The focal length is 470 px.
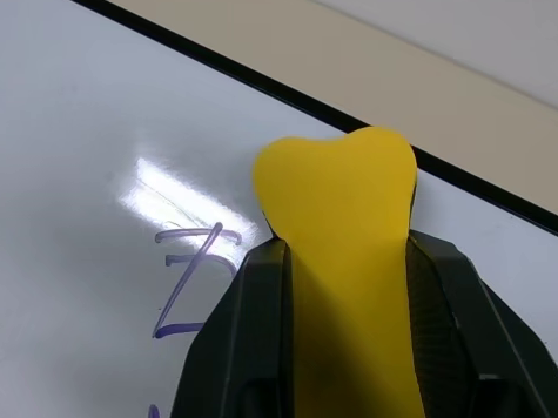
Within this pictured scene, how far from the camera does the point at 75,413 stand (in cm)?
11.4

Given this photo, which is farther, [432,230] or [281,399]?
[432,230]

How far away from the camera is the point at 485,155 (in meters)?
0.12

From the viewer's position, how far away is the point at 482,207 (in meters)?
0.11

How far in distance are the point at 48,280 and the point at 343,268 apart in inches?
3.02

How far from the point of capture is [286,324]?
0.07 meters

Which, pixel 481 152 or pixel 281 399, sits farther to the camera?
pixel 481 152

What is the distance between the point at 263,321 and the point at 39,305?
3.07 inches

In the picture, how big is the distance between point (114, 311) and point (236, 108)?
6.1cm

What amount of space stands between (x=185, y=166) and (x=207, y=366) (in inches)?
2.69

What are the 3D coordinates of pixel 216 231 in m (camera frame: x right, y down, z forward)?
(-0.016, 0.006, 0.119)

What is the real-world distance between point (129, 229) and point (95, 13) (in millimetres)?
68

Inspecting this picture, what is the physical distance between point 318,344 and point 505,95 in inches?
3.25

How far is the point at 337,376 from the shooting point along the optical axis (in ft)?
0.30

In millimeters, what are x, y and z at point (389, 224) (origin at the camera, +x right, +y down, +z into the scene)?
(23, 3, 97)

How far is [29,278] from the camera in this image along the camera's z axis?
12.1 centimetres

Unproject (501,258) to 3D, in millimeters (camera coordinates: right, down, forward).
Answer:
(52, 12, 107)

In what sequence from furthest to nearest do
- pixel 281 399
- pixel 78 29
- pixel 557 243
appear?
1. pixel 78 29
2. pixel 557 243
3. pixel 281 399

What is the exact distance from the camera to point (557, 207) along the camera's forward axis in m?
0.11

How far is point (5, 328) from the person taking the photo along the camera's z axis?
0.394ft

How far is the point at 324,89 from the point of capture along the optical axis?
12.6cm

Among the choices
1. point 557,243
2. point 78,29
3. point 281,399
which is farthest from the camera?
point 78,29
